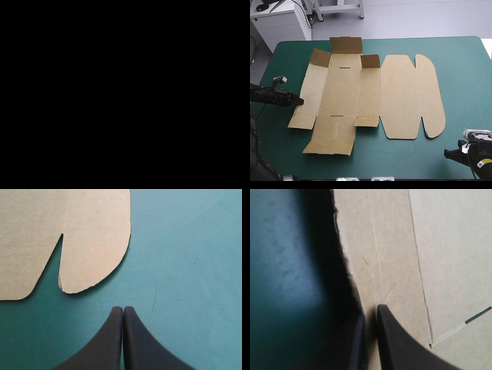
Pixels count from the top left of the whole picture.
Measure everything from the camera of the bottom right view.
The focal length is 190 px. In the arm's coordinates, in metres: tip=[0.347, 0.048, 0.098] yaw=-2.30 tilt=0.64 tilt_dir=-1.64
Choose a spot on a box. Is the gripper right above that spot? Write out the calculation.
Box: pixel (438, 245)
Spot straight below the gripper: (354, 312)
Offset right in the image: about 0.101 m
Offset up in the image: about 0.057 m
Image right, in the arm's axes = (cos(yaw), sin(yaw)) = (cos(-2.30), sin(-2.30)) = (-0.666, -0.746)
Image up, in the arm's axes = (-sin(yaw), cos(yaw)) = (0.746, -0.666)
Move = offset right * image right + offset up * image up = 0.101 * (-0.666, -0.746) + 0.057 * (0.746, -0.666) = (-0.025, -0.113) m
New position = tip + move = (0.347, 0.048) + (-0.025, -0.113) = (0.322, -0.065) m
Length of the move = sqrt((-0.025)^2 + (-0.113)^2) = 0.116 m
Lined up (within 0.02 m)? 0.116 >= 0.02, so no
